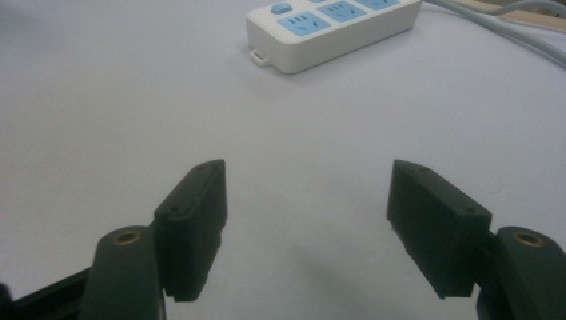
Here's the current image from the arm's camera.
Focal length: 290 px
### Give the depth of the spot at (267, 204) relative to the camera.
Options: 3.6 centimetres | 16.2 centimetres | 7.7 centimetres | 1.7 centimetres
16.2 centimetres

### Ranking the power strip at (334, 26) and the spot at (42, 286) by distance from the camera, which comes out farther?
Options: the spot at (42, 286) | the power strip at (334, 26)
the power strip at (334, 26)

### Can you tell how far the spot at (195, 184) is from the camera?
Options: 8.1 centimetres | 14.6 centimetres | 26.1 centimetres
8.1 centimetres

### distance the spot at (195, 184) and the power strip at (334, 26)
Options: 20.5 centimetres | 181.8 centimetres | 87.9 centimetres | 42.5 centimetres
20.5 centimetres

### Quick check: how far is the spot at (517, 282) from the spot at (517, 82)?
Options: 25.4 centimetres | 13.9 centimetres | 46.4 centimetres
25.4 centimetres

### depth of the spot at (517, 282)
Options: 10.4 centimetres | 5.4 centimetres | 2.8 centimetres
5.4 centimetres

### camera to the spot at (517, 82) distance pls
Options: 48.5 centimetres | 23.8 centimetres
23.8 centimetres

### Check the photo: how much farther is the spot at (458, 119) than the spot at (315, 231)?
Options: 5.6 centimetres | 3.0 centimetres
5.6 centimetres

